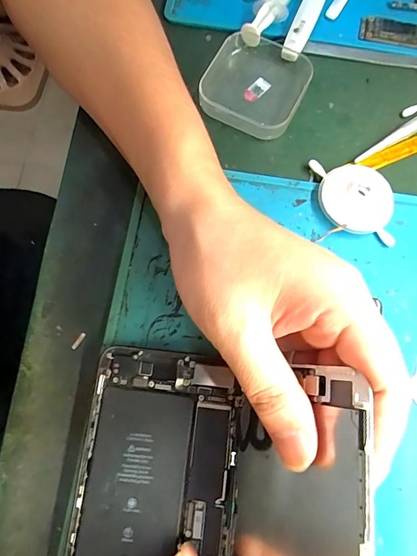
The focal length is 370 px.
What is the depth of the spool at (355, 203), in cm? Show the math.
Edge pixels: (317, 198), (393, 198)
Actual size: about 4.6 cm
Size in pixels = 393 - 317 = 76 px
Depth = focal length * actual size / size in pixels = 370 * 4.6 / 76 = 22.4 cm
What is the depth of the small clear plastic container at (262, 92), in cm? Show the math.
Edge pixels: (209, 64), (299, 106)
Actual size: about 6.5 cm
Size in pixels = sqrt((299 - 209)^2 + (106 - 64)^2) = 99 px
Depth = focal length * actual size / size in pixels = 370 * 6.5 / 99 = 24.3 cm
